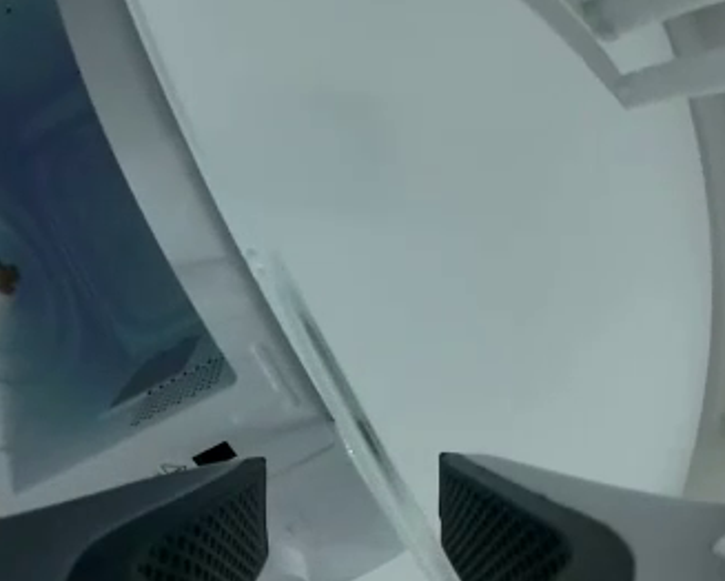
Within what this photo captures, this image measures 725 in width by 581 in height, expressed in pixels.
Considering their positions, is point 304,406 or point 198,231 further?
point 304,406

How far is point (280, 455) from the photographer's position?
0.163 meters

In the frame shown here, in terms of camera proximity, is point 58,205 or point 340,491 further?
point 58,205

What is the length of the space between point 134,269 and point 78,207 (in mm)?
100

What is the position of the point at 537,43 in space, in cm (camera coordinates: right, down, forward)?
(38.4, -55.1, 59.9)

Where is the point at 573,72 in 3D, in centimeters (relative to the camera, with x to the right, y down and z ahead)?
(49.5, -52.2, 63.9)

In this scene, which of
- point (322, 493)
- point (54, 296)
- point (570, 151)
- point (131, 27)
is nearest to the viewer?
point (131, 27)

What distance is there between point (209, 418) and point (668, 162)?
1323 millimetres

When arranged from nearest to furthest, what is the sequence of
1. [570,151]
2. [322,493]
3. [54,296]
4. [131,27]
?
[131,27] < [322,493] < [54,296] < [570,151]

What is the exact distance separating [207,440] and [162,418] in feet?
0.085

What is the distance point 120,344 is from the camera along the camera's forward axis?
1.144 feet

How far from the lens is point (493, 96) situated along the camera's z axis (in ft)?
1.850

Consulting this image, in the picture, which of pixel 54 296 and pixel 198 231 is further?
pixel 54 296

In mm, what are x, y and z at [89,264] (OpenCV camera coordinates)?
(-315, -31, 327)

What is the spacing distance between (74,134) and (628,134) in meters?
1.156

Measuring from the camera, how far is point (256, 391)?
0.160m

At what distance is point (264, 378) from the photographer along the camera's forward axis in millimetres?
160

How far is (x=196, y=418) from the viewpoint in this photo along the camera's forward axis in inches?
6.06

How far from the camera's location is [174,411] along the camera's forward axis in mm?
155

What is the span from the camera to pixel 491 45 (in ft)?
1.841

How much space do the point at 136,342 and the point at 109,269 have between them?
0.300 ft

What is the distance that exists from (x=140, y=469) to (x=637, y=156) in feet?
3.799

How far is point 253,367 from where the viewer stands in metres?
0.158
